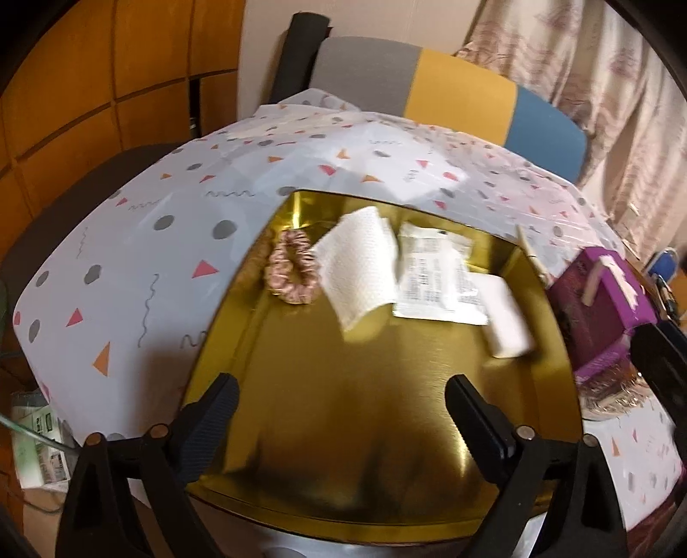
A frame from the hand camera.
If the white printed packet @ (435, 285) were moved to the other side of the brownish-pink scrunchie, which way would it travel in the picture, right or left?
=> left
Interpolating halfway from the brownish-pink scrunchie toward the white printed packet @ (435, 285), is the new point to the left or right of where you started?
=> right
